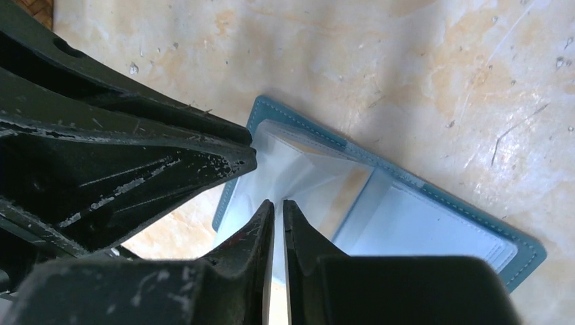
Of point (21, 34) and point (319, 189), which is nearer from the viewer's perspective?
point (21, 34)

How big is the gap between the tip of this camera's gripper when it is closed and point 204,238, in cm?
10.0

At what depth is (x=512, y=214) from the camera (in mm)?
131

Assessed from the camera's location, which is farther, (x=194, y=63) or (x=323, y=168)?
(x=194, y=63)

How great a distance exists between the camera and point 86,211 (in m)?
0.106

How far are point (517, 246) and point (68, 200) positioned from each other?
18.9cm

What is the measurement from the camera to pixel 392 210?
0.150m

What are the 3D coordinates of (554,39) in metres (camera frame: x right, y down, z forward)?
(0.102, -0.047, 0.110)

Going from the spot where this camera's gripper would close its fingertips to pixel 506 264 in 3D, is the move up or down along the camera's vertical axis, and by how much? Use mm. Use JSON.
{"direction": "down", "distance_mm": 27}

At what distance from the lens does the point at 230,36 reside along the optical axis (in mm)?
168

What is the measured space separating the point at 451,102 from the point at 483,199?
1.87 inches

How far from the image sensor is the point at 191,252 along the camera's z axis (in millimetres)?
232

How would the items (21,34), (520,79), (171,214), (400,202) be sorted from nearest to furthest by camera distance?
(21,34), (520,79), (400,202), (171,214)

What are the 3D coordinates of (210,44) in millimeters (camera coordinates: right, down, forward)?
(-46, -72, 175)

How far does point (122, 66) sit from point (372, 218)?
0.658 feet

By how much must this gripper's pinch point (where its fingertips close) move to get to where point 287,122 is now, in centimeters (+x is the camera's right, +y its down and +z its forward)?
(0.4, -4.4, 1.5)

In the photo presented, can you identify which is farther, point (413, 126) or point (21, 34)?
point (413, 126)

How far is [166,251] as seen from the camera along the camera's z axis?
24.6 centimetres

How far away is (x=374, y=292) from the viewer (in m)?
0.032

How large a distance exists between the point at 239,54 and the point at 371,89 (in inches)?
3.08

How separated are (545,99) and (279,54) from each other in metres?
0.121

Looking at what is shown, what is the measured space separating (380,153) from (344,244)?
0.182 feet

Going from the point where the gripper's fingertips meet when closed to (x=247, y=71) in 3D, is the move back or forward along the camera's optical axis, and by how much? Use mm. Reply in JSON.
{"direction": "forward", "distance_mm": 20}

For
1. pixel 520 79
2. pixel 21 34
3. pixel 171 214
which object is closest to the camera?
pixel 21 34

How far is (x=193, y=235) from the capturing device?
0.742ft

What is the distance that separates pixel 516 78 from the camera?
0.118m

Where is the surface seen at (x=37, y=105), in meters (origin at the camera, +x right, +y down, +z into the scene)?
(-0.069, -0.016, 0.080)
